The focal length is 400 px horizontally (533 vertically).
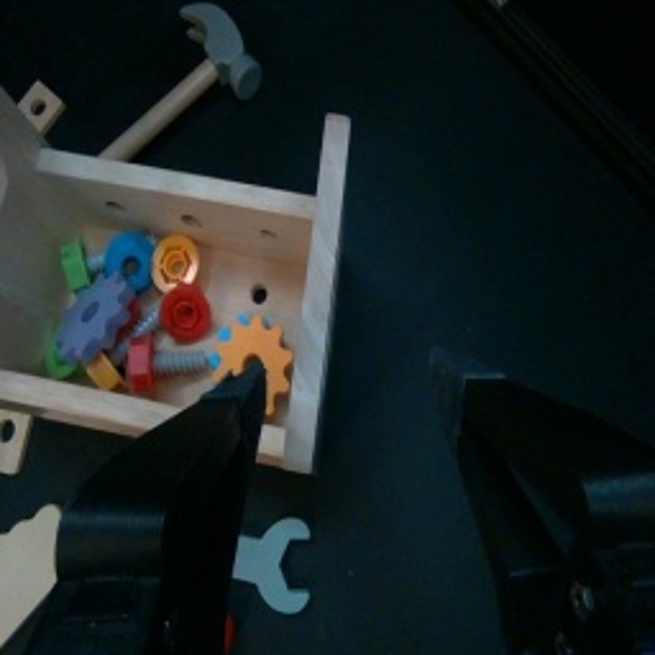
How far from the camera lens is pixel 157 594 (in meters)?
0.068

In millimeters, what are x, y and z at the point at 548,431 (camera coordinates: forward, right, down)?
(87, 48, 17)

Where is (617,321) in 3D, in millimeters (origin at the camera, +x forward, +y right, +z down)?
(306, 224, -4)

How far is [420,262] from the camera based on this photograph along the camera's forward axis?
1.021 ft

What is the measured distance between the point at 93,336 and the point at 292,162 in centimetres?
17.4

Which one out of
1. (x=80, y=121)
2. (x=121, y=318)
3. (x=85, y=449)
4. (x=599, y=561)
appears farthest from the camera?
(x=80, y=121)

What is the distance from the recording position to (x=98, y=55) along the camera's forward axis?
33.5 centimetres

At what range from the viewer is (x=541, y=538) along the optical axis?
0.105 metres

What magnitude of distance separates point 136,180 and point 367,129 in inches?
7.12

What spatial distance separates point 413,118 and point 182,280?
0.208 metres

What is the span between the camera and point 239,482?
0.118 m

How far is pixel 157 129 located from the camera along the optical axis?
314mm

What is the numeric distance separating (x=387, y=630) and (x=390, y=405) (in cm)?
11.3

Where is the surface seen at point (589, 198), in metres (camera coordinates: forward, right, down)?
(0.323, 0.213, -0.079)

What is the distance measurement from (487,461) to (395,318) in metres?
0.189

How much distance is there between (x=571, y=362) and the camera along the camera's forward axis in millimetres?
300

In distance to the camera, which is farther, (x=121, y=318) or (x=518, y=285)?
(x=518, y=285)

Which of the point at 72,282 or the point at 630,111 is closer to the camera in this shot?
the point at 72,282

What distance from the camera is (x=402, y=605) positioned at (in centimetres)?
27.0

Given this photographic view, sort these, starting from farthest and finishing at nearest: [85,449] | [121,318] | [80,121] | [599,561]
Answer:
[80,121]
[85,449]
[121,318]
[599,561]

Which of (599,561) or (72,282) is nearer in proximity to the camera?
(599,561)

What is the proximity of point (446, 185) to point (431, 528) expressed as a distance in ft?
0.647

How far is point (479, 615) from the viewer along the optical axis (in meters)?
0.270
